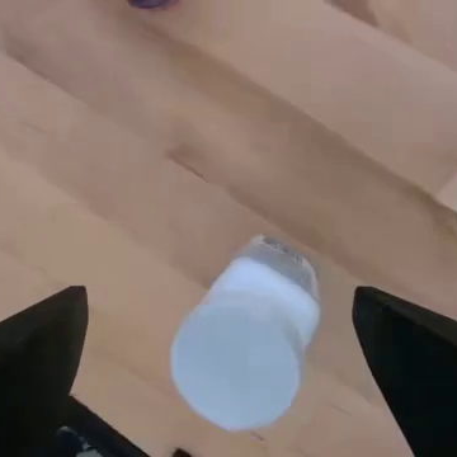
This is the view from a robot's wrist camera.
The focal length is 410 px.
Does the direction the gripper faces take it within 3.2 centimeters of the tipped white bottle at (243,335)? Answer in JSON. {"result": true}
